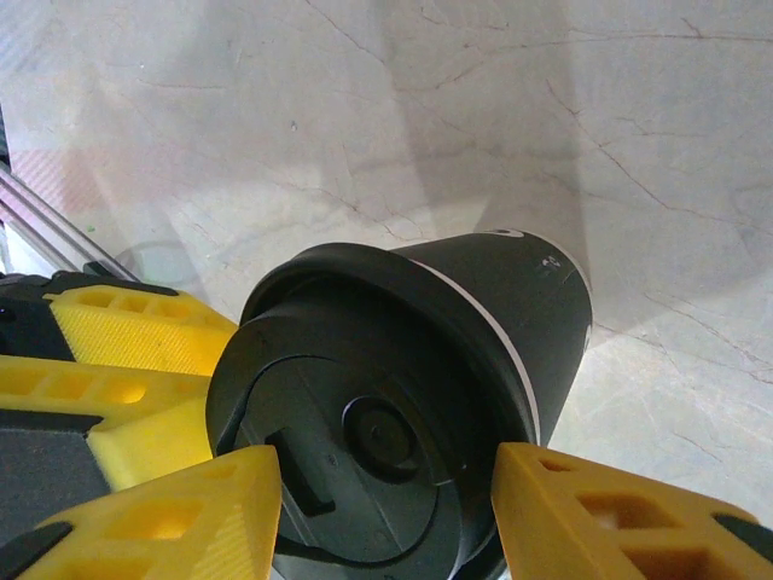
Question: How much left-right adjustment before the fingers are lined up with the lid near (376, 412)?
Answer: 0.1 inches to the left

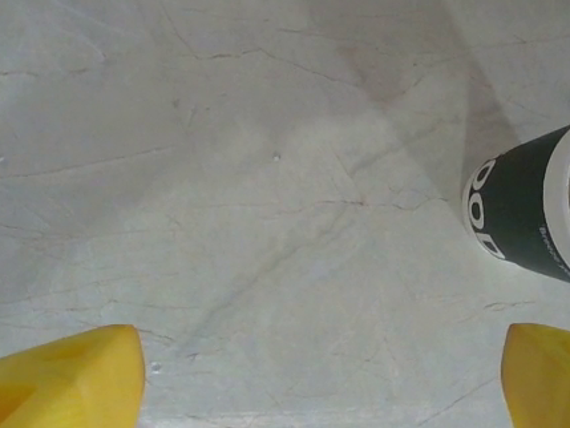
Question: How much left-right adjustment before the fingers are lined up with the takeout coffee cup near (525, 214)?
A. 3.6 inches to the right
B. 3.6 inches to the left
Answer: A

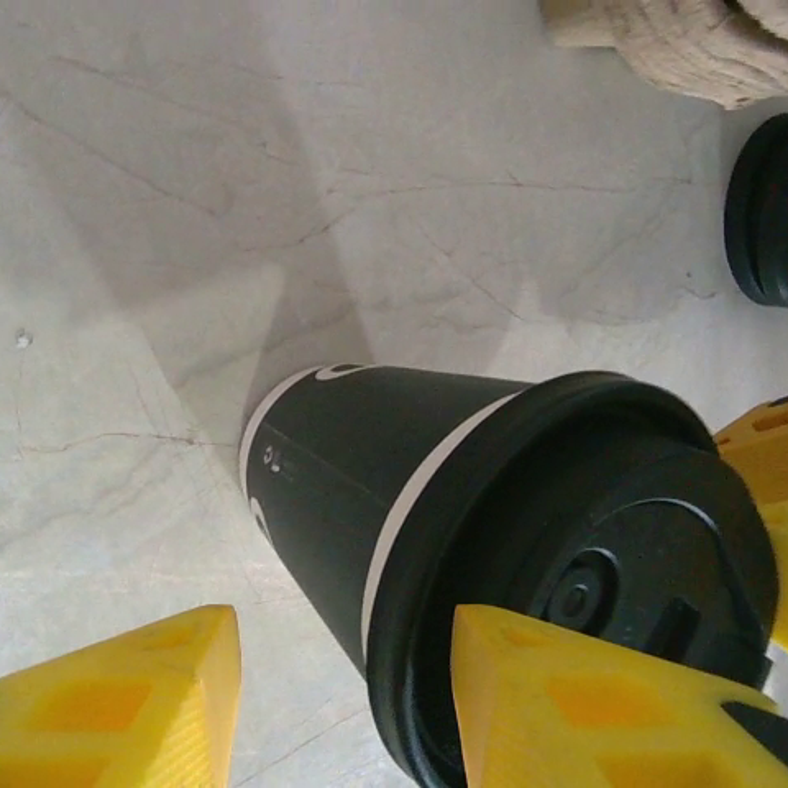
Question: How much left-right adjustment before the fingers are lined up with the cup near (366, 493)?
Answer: 0.2 inches to the right

